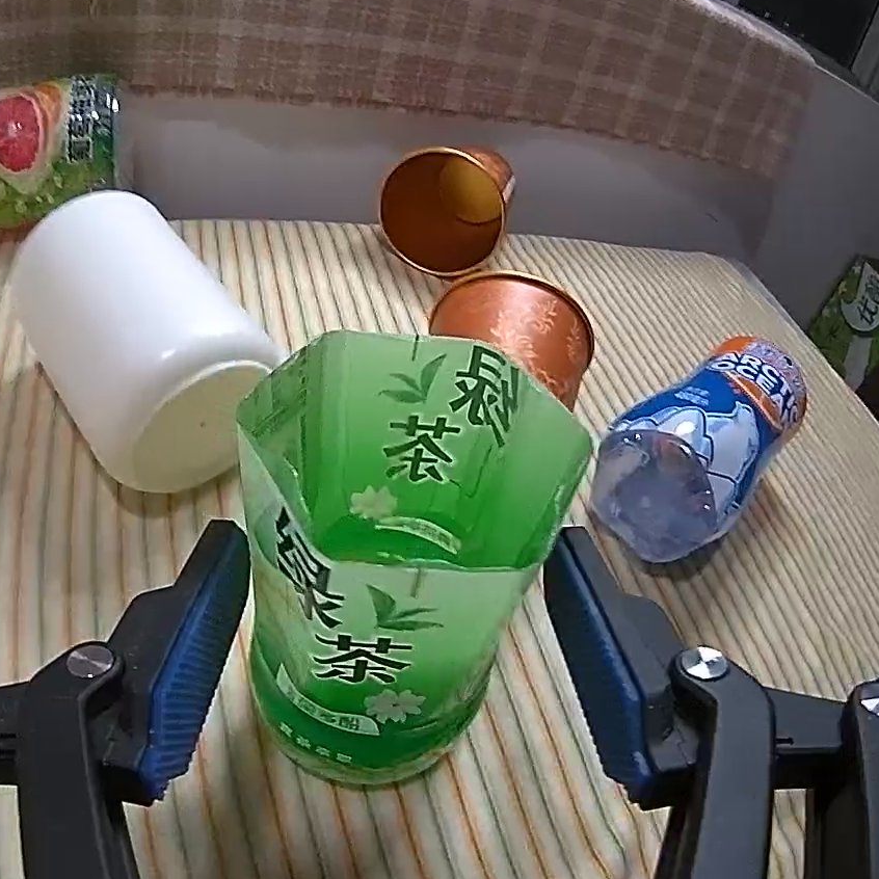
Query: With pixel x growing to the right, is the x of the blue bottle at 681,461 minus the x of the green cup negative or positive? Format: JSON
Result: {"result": "positive"}
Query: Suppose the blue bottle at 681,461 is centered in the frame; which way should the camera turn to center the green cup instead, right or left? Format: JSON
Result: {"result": "left"}
